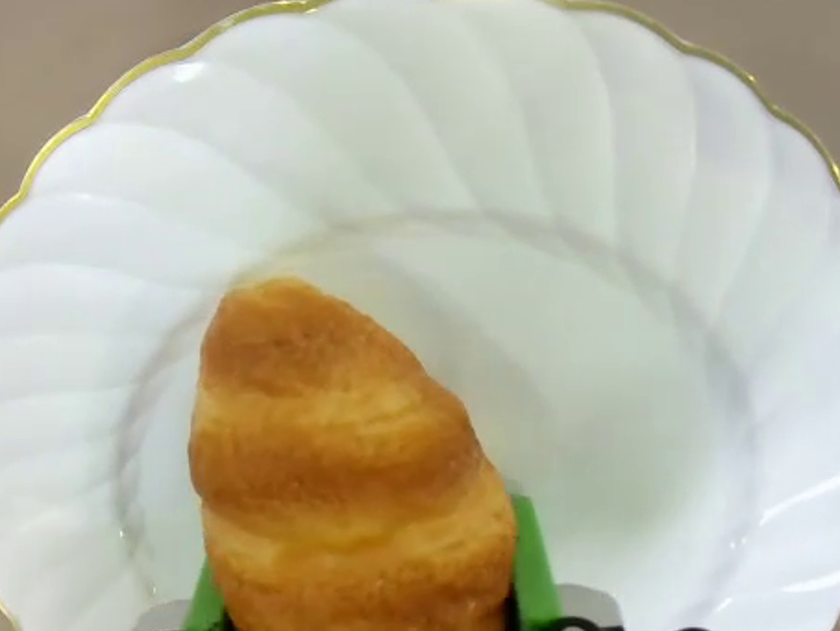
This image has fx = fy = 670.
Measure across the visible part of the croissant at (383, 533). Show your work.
Real span ≈ 5.3 cm
Opposite edges: (206, 559), (514, 515)
Apparent span = √((514 − 206)² + (559 − 515)²) = 311 px
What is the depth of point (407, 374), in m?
0.104
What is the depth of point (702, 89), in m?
0.087
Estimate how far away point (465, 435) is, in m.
0.107
